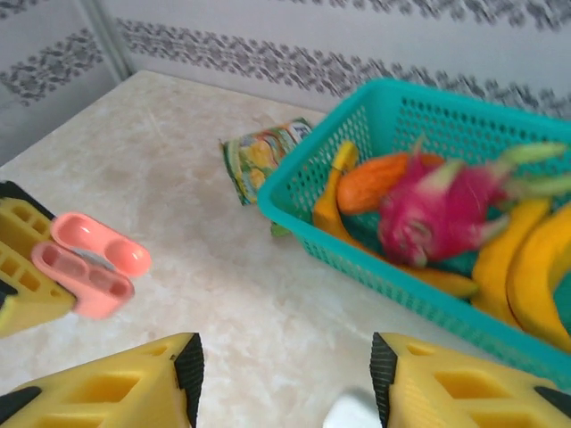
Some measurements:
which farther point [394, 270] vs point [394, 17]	Point [394, 17].
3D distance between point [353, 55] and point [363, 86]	81 millimeters.
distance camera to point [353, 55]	496 millimeters.
